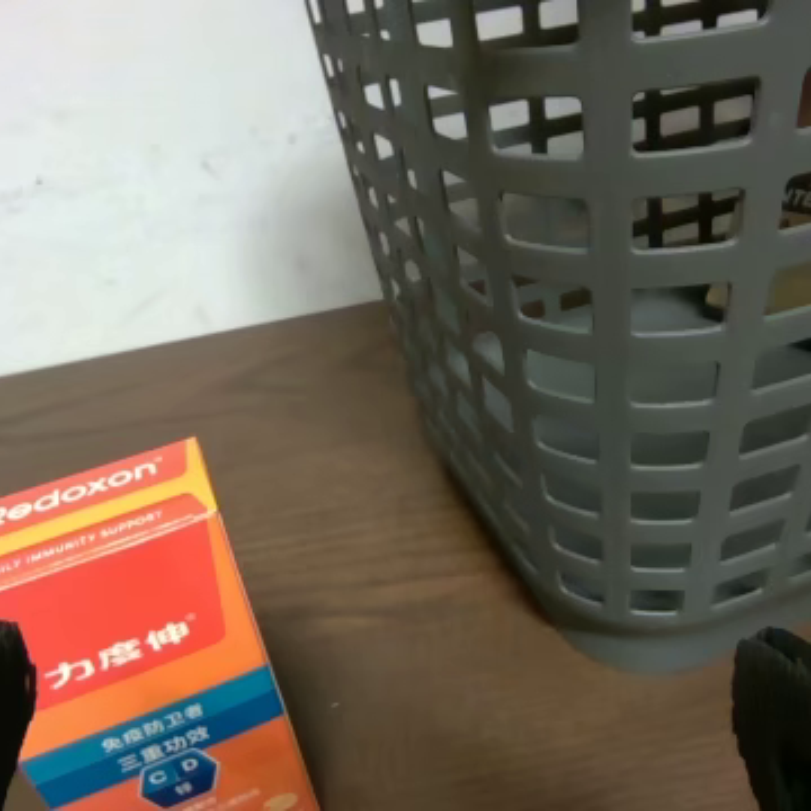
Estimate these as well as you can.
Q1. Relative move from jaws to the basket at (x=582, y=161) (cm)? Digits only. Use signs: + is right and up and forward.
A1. (4.3, 5.0, 9.5)

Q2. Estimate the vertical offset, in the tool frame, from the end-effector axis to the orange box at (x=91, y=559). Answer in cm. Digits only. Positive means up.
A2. -3.3

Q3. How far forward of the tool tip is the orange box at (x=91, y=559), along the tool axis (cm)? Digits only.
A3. 6.4

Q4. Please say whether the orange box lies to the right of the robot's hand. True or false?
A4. False.

